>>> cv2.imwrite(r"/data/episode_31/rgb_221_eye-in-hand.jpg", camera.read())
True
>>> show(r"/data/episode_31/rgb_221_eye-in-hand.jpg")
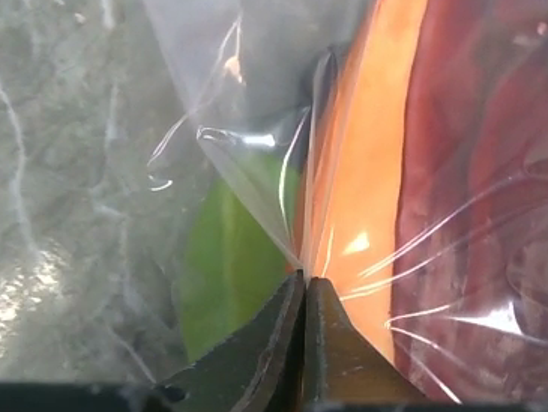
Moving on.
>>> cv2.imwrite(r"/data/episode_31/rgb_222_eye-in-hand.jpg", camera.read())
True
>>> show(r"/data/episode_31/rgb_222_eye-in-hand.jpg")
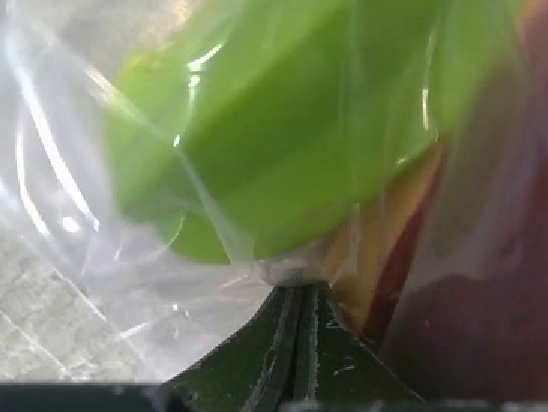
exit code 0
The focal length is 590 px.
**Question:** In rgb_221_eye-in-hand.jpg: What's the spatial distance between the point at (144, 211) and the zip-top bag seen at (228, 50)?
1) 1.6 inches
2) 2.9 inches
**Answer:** 2

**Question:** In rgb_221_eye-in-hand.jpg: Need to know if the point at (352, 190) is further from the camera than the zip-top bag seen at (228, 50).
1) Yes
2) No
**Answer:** 2

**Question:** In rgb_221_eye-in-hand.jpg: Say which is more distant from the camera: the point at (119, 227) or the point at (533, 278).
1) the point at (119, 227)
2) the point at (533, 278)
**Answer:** 1

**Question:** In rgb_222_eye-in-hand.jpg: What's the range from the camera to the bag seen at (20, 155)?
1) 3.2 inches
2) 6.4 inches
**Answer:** 2

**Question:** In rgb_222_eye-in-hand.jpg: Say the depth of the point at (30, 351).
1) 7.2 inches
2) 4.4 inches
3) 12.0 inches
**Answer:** 1

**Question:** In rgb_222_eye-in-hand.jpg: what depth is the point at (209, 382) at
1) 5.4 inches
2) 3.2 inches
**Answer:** 2

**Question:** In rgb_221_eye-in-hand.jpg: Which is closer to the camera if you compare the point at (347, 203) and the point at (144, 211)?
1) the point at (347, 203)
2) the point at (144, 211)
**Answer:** 1

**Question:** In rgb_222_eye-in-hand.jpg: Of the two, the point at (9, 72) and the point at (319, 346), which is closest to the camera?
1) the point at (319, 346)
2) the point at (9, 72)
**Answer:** 1

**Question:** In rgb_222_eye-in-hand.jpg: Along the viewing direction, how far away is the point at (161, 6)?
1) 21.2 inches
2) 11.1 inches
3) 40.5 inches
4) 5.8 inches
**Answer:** 4

